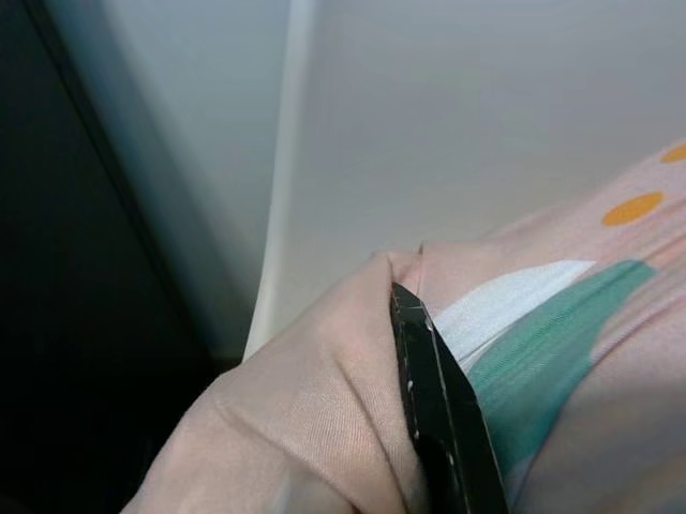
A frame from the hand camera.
**Is the point at (237, 427) nearer to the point the photo was taken from than the point at (417, 16)?**
Yes

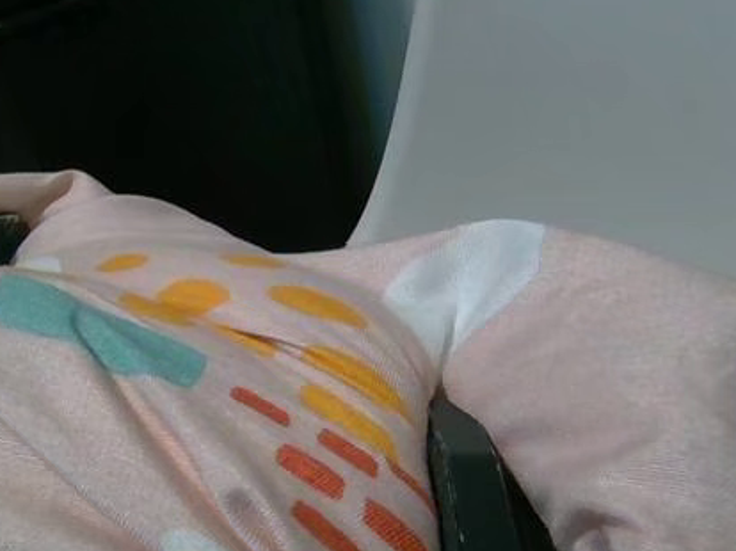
**Is the point at (192, 528) nearer to the point the photo was taken from than the point at (73, 272)?**
Yes

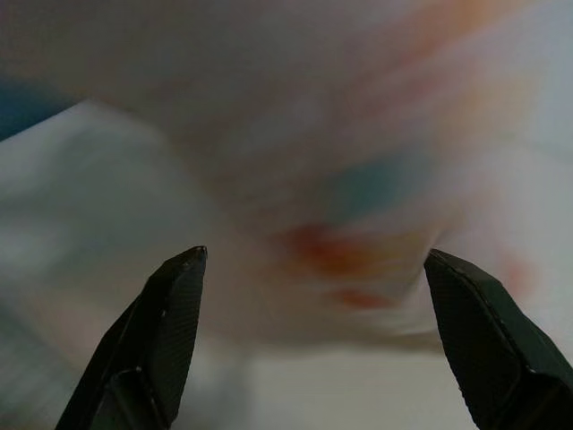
**Is the point at (163, 394) nearer to the point the photo was taken from than the point at (168, 269)?**
Yes

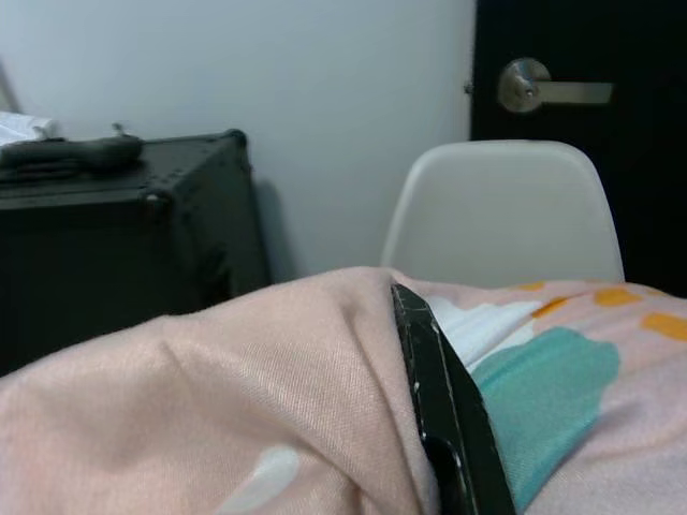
**Is the point at (528, 489) nearer to the point the photo was taken from than the point at (54, 131)?**
Yes

